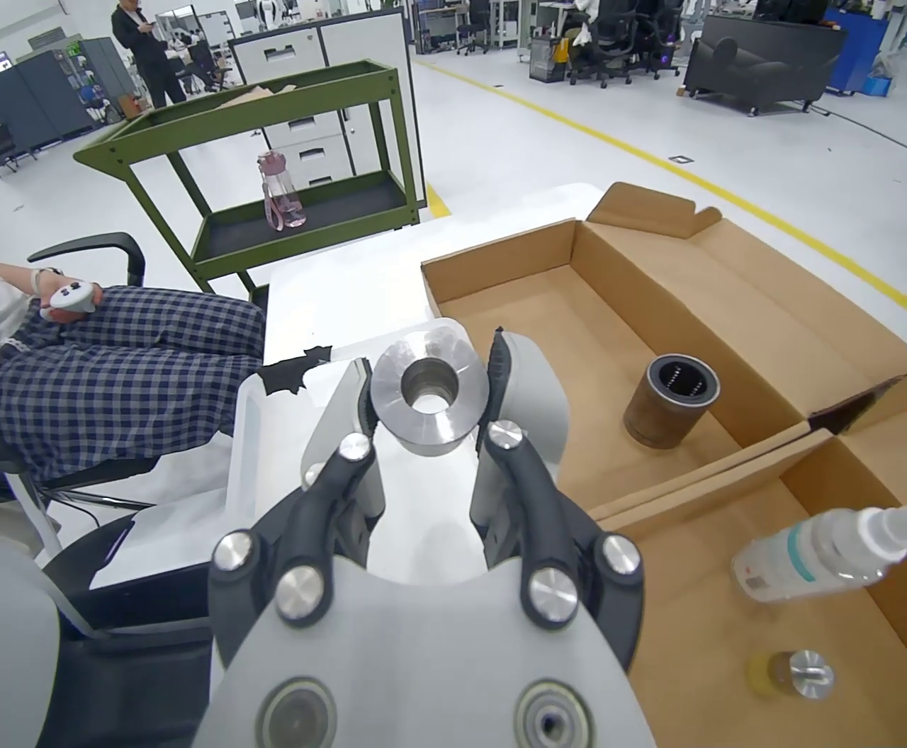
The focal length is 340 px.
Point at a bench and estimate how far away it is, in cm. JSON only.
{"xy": [332, 291], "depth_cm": 51.1}
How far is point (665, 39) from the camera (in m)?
3.198
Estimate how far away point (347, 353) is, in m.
0.293
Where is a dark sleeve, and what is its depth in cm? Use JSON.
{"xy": [670, 411], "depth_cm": 24.9}
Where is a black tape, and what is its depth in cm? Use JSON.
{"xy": [290, 372], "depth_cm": 29.1}
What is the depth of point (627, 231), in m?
0.430
